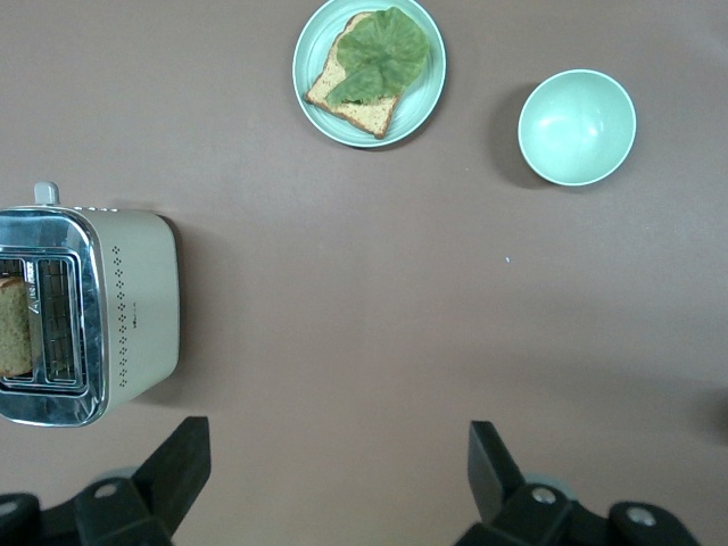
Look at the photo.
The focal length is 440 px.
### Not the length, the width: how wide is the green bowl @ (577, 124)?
Close to 13.6 centimetres.

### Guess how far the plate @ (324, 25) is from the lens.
Estimated at 58.1 centimetres.

